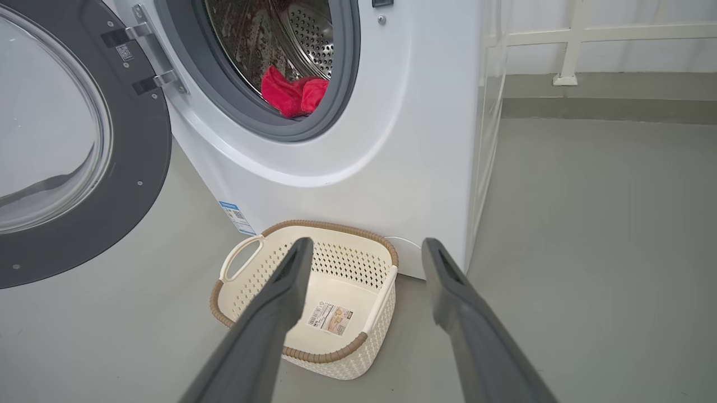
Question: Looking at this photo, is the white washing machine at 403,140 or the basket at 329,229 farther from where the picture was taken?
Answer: the basket

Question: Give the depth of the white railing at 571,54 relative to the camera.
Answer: 78.0 centimeters

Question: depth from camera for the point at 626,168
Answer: 61.2 centimeters

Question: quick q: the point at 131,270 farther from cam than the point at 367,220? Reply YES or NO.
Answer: YES

